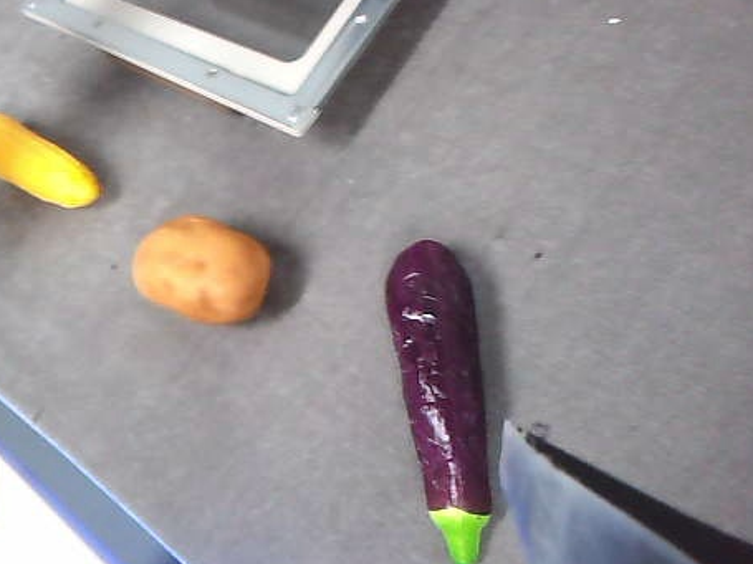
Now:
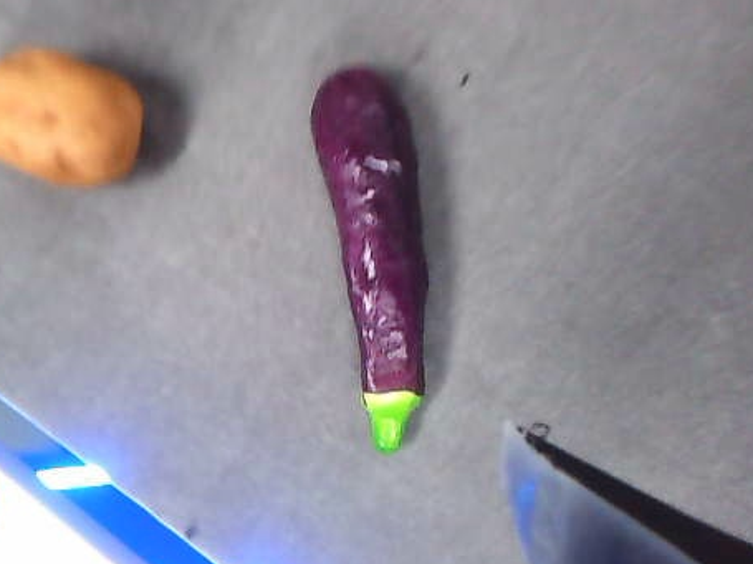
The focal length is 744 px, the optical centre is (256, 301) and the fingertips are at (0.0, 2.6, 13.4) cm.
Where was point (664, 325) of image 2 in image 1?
[718, 465]
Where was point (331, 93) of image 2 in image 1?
[411, 258]
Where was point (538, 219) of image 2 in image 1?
[603, 369]
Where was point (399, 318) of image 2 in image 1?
[473, 442]
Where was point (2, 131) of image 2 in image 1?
[160, 274]
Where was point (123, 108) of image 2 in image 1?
[256, 261]
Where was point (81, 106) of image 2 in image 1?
[225, 257]
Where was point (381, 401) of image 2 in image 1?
[447, 515]
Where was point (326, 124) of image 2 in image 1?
[405, 282]
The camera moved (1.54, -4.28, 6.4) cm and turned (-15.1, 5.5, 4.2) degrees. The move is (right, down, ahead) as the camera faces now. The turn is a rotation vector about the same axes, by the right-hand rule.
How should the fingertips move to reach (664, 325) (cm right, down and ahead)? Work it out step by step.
In image 1: (718, 465)
Lens distortion: small
Without the rotation = (718, 465) rotated by (15.1, -5.5, -4.2) degrees = (621, 234)
Shift in y = 234 − 325 = -91 px
Pixels from centre = 234 − 301 = -67 px
Depth = (focal length × move down − pixels from centre × move ahead) ÷ shift = (744 × (-4.28) − (-67) × 6.4) ÷ (-91) = (-3184.32 − (-428.8)) ÷ (-91) = -2755.52 ÷ (-91) = 30.3 cm
Right of the camera ≈ 16.5 cm
Down from the camera ≈ 0.9 cm
Offset = (right, down, depth) − fingertips = (16.5, 0.9, 30.3) − (0.0, 2.6, 13.4) = (16.5, -1.7, 16.9) cm
Would closing now pinch that exact spot? no
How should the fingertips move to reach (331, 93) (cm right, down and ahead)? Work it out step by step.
In image 1: (411, 258)
Lens distortion: small
Without the rotation = (411, 258) rotated by (15.1, -5.5, -4.2) degrees = (333, 46)
Shift in y = 46 − 93 = -47 px
Pixels from centre = 46 − 301 = -255 px
Depth = (focal length × move down − pixels from centre × move ahead) ÷ shift = (744 × (-4.28) − (-255) × 6.4) ÷ (-47) = (-3184.32 − (-1632)) ÷ (-47) = -1552.32 ÷ (-47) = 33.0 cm
Right of the camera = (x − centre x) × depth ÷ focal length = (331 − 256) × 33.0 ÷ 744 = 3.3 cm
Down from the camera = (y − centre y) × depth ÷ focal length = (93 − 301) × 33.0 ÷ 744 = -9.2 cm
Offset = (right, down, depth) − fingertips = (3.3, -9.2, 33.0) − (0.0, 2.6, 13.4) = (3.3, -11.8, 19.6) cm
Would closing now pinch that exact spot? no
